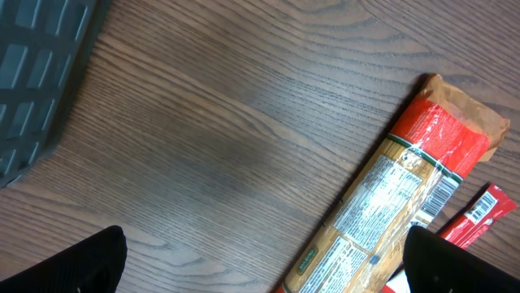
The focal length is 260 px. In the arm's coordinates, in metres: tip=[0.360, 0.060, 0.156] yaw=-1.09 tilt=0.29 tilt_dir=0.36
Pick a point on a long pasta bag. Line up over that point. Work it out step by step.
Long pasta bag: pixel (390, 203)
Where the gripper would land: (253, 154)
Gap right in the image ≈ 0.123 m
Gap up in the image ≈ -0.037 m
Image right, in the arm's axes = (cos(yaw), sin(yaw)) = (cos(-1.09), sin(-1.09)) = (0.462, -0.887)
Image up, in the arm's axes = (-sin(yaw), cos(yaw)) = (0.887, 0.462)
Move = gap right × image right + gap up × image up = 0.123 × (0.462, -0.887) + (-0.037) × (0.887, 0.462) = (0.024, -0.126) m
Goal = tip + move = (0.360, 0.060) + (0.024, -0.126) = (0.384, -0.066) m
Distance to move = √(0.024² + (-0.126)²) = 0.128 m
Lined up before the move (within 0.02 m)? 0.128 ≥ 0.02, so no
